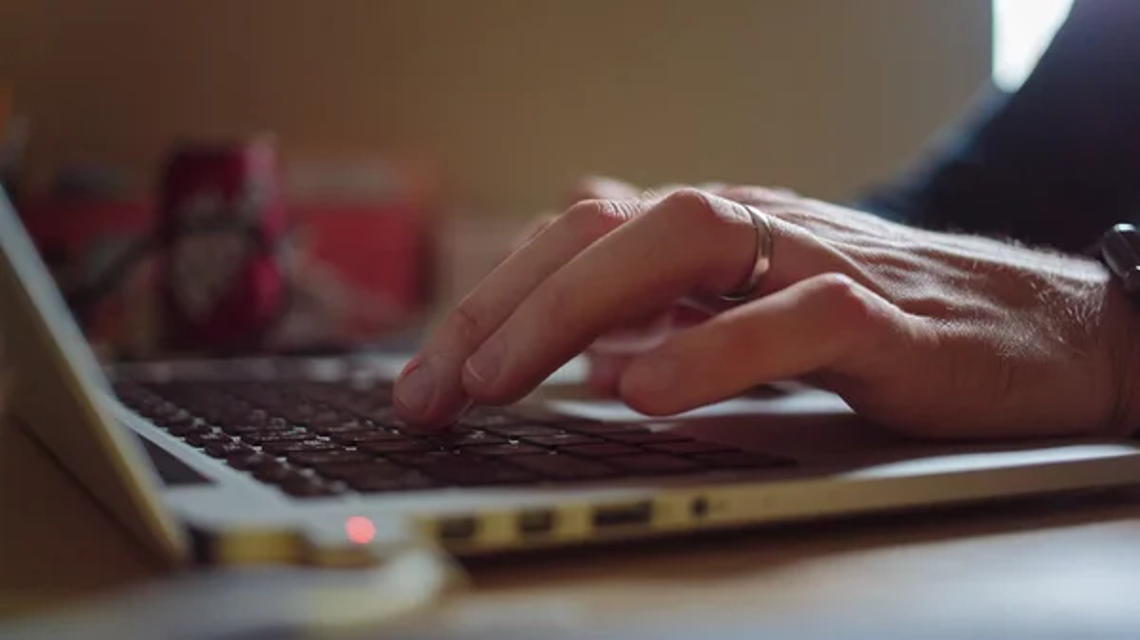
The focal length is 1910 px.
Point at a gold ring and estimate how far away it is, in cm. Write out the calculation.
Position in the image: (757, 261)
Edges: (741, 301), (764, 215)
Span in the image = √((764 − 741)² + (301 − 215)²) = 89 px
Real span ≈ 1.9 cm
Depth = focal length × real span / span in the image = 1910 × 1.9 / 89 = 40.8 cm
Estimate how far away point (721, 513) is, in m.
0.347
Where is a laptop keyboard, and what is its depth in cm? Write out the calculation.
Position in the image: (401, 454)
Edges: (116, 392), (783, 466)
Span in the image = √((783 − 116)² + (466 − 392)²) = 671 px
Real span ≈ 14.2 cm
Depth = focal length × real span / span in the image = 1910 × 14.2 / 671 = 40.4 cm
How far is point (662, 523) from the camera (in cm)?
34.1
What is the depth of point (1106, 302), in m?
0.468
